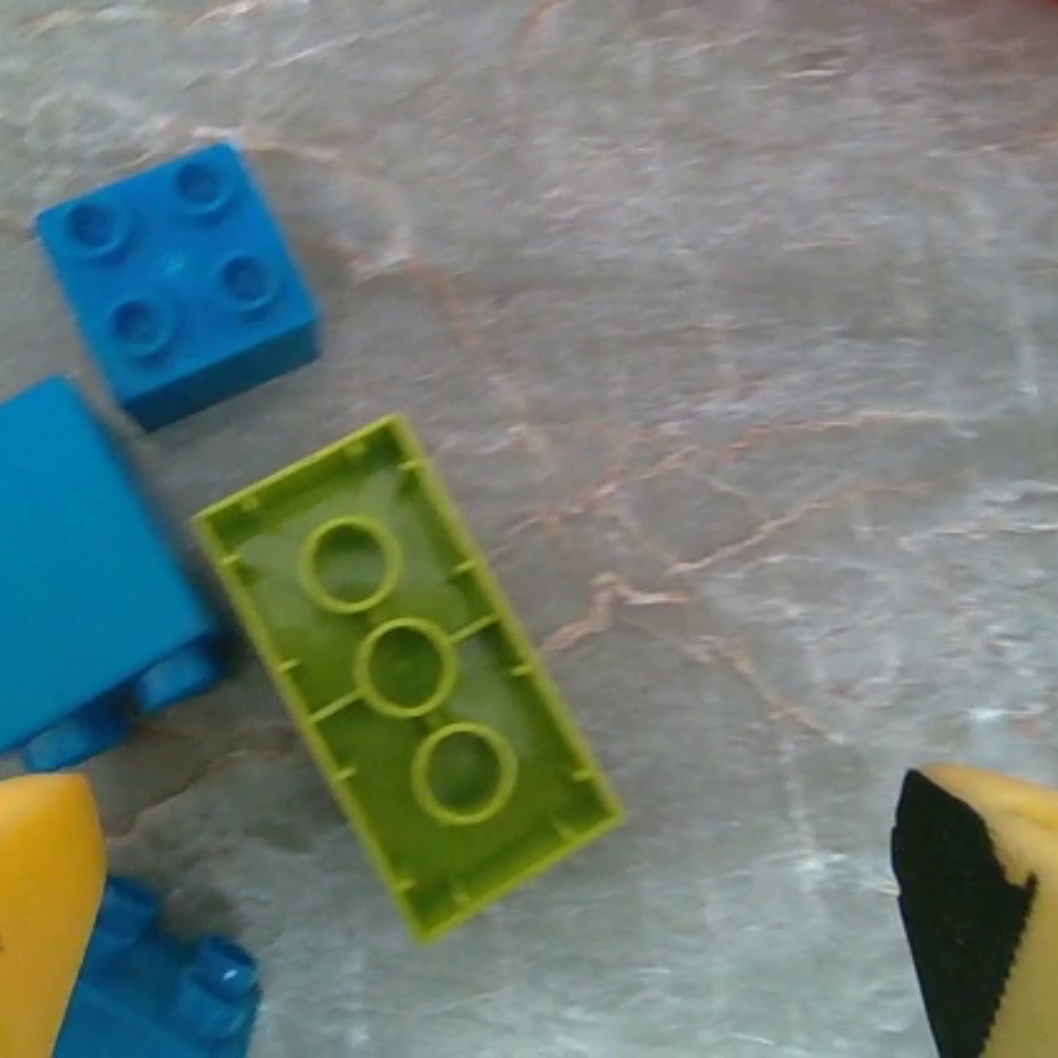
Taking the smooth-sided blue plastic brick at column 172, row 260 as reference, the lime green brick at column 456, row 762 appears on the right side in the photo.
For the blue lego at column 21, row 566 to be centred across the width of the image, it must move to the right.
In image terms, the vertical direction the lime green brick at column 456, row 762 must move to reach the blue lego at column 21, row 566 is up.
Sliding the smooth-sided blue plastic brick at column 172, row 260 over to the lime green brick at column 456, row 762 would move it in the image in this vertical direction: down.
